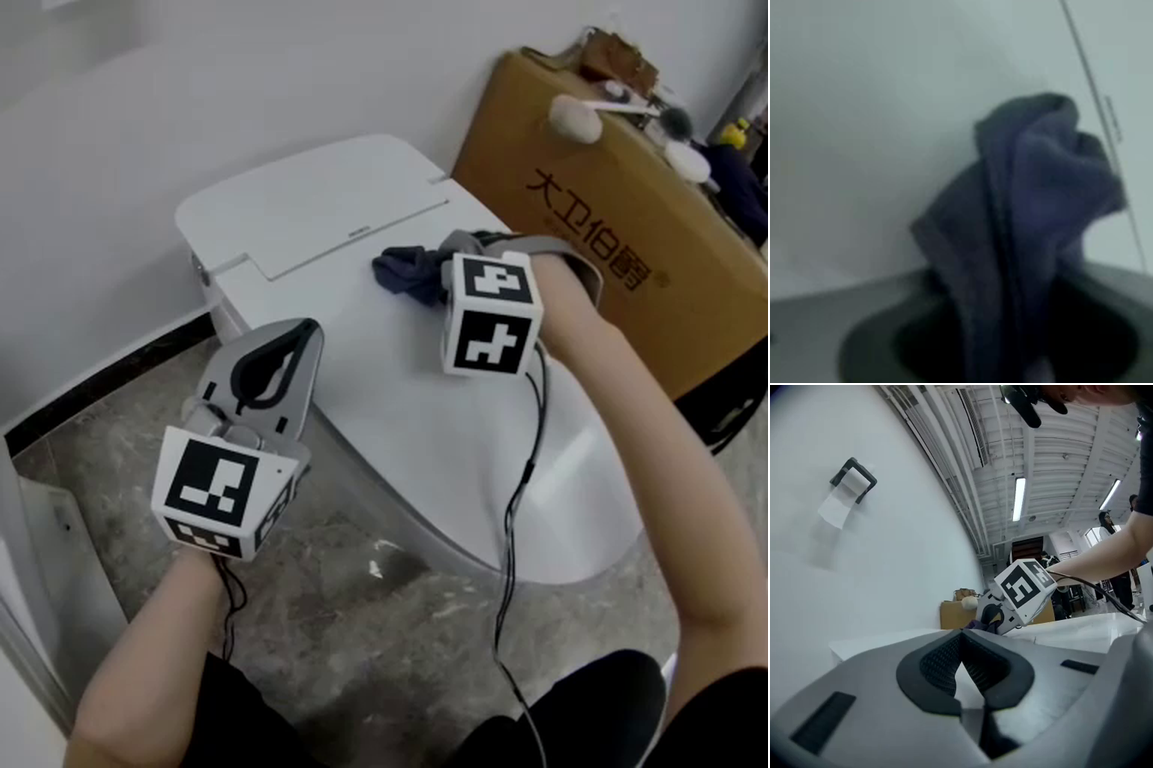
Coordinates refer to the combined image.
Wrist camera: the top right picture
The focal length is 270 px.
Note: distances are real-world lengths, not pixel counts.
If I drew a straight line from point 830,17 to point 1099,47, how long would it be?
15.1 cm
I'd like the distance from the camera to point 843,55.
8.6 cm
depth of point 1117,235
15.9 cm
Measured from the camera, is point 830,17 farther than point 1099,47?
No
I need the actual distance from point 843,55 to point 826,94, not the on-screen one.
1.5 cm
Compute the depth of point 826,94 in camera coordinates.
8.6 cm
